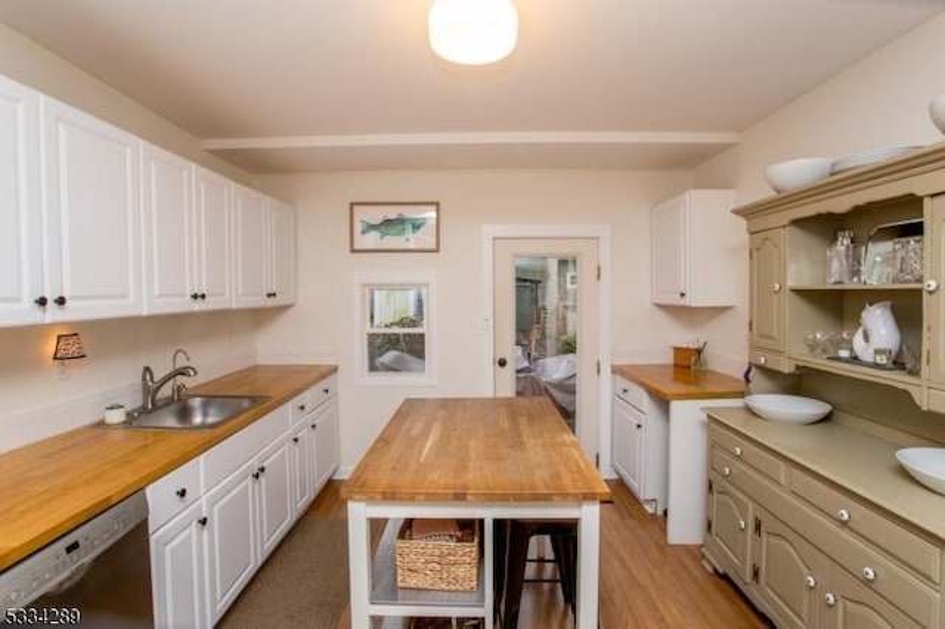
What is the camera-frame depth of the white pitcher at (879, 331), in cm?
177.3
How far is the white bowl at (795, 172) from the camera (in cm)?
202.0
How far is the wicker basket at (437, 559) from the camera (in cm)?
154.3
